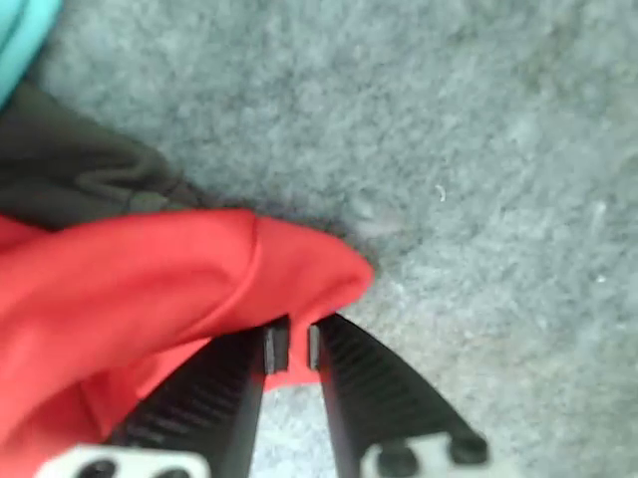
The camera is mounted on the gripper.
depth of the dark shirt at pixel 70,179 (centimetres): 9
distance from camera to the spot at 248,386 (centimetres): 10
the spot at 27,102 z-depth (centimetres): 9
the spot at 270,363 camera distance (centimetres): 12
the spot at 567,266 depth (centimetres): 13
